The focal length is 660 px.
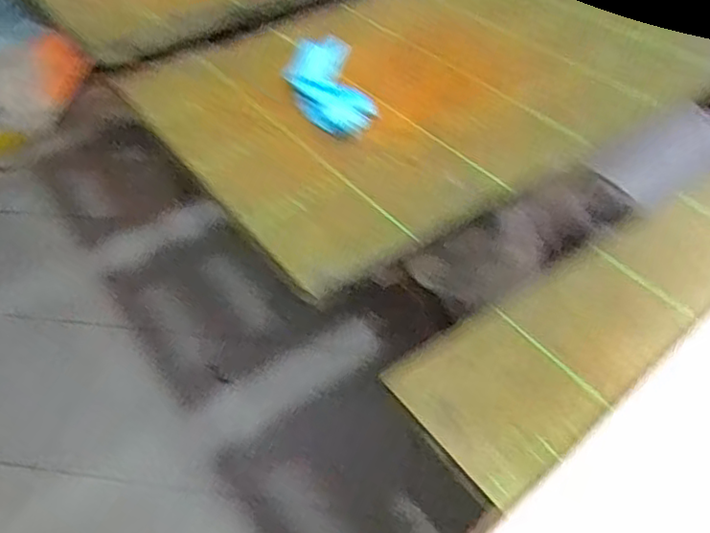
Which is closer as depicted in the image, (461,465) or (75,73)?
(461,465)

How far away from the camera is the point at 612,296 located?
479mm

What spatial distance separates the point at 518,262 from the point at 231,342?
1.290 m

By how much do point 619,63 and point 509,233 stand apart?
0.322 metres

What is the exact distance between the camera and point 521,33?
32.59 inches

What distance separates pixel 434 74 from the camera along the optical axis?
30.08 inches

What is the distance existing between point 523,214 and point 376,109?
0.208 meters

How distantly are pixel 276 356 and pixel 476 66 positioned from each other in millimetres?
1097

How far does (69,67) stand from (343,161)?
2.287m

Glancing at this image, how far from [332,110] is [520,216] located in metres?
0.232

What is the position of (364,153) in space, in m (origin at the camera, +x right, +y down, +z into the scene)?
(0.009, -0.109, 0.636)

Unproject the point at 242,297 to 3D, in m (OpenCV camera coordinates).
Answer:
(-0.304, 0.084, 1.777)

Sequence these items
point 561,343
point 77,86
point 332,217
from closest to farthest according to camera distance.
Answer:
point 561,343, point 332,217, point 77,86

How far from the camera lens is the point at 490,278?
54.5 cm

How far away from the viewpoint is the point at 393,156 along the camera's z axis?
0.629 metres

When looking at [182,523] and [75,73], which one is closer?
[182,523]

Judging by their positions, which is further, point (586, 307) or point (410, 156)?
point (410, 156)

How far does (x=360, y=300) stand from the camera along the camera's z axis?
1.664 meters

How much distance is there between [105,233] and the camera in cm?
239.3

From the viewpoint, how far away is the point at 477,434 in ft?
1.325

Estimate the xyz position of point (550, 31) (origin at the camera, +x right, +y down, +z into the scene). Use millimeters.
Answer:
(244, -294, 822)

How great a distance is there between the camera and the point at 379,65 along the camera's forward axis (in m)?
0.777

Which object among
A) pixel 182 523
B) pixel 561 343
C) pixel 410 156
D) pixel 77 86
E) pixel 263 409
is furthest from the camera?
pixel 77 86
